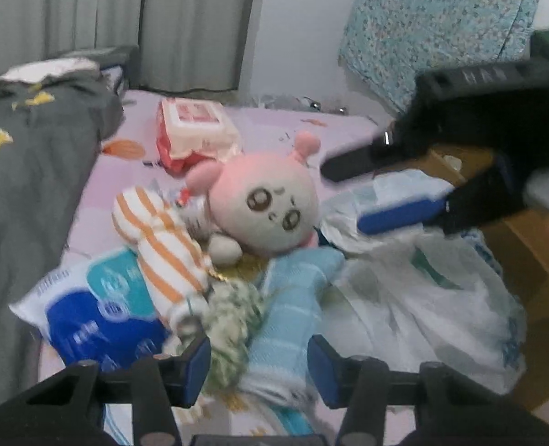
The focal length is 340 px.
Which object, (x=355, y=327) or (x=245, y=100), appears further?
(x=245, y=100)

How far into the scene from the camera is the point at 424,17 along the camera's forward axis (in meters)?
1.296

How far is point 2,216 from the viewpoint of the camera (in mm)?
233

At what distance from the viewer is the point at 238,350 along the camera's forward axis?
0.182 m

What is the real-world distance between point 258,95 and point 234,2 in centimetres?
70.9

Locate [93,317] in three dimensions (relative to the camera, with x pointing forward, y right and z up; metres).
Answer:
(0.186, -0.113, -0.057)

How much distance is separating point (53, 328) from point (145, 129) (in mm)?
416

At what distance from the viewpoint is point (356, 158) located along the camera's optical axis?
0.200 metres

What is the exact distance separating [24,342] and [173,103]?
1.406 feet

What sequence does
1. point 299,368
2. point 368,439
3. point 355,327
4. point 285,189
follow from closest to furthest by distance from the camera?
1. point 368,439
2. point 299,368
3. point 355,327
4. point 285,189

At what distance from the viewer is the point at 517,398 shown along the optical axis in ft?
0.775

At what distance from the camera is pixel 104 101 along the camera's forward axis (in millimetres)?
462

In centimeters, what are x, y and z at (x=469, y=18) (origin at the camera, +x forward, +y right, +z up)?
(105.1, 80.7, 87.7)

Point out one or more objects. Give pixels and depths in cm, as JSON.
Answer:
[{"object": "pink plush doll", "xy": [269, 207], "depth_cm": 27.4}, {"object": "red wipes pack", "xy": [196, 129], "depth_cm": 44.4}, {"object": "white plastic bag", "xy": [429, 298], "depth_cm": 21.6}, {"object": "light blue towel", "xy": [292, 298], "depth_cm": 23.3}, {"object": "green floral cloth", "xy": [233, 312], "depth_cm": 19.4}, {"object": "orange-striped soft toy", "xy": [164, 248], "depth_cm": 21.6}]

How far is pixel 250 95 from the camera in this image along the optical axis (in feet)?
7.246

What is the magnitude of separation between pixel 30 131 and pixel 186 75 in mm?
2125

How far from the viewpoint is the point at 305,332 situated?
207 mm

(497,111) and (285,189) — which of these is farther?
(285,189)
